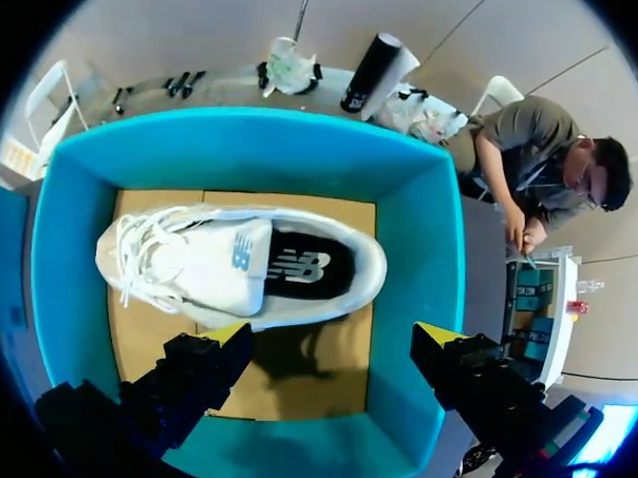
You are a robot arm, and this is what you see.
distance from camera to the spot at (473, 284)? (in inches) Answer in JSON.
Answer:
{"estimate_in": 12.1}
Now determine: the spot at (311, 358) or the spot at (445, 144), which is farther from the camera? Answer in JSON.
Answer:
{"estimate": "spot at (445, 144)"}
Measure the spot at (473, 284) to the spot at (468, 344), straight line. (in inches) Answer in JSON.
Answer:
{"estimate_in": 12.4}
The spot at (468, 344) is how far from the camera? (in inches) Answer in JSON.
Answer:
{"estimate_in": 2.7}
How long would a straight line from the spot at (179, 188) to the spot at (255, 400) be? (in inches) Answer in JSON.
Answer:
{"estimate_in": 10.5}
How far off is the spot at (445, 144) from the spot at (311, 358)? (in inches) Answer in JSON.
Answer:
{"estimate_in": 31.5}
nearer the camera? the spot at (151, 292) or the spot at (255, 400)
Answer in JSON.
Answer:
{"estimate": "spot at (151, 292)"}
What distance is the spot at (179, 188) from the camera at? (in inches) Answer in JSON.
Answer:
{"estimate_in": 8.7}
